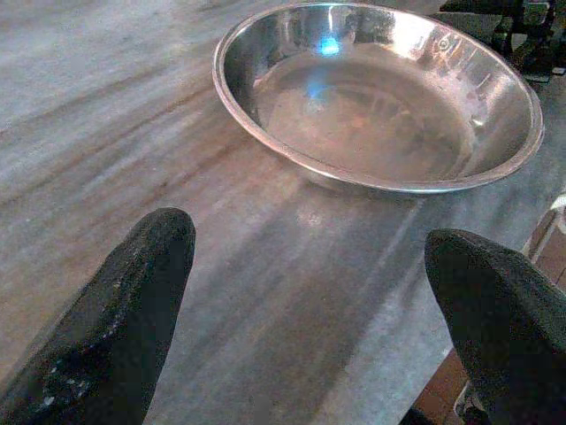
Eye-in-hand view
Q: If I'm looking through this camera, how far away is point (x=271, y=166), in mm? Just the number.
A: 160
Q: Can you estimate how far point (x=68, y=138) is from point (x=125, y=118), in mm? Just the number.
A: 26
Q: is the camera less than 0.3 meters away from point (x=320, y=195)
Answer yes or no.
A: Yes.
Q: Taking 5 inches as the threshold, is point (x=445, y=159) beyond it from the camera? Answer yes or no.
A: Yes.
